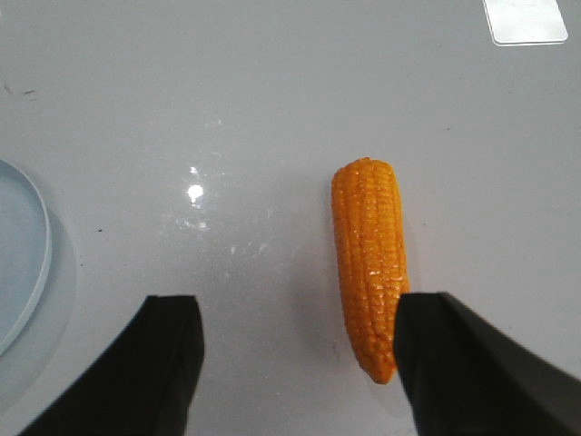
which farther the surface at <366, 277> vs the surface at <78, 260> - the surface at <78, 260>
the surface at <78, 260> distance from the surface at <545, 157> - 34.3 centimetres
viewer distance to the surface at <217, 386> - 27.3 centimetres
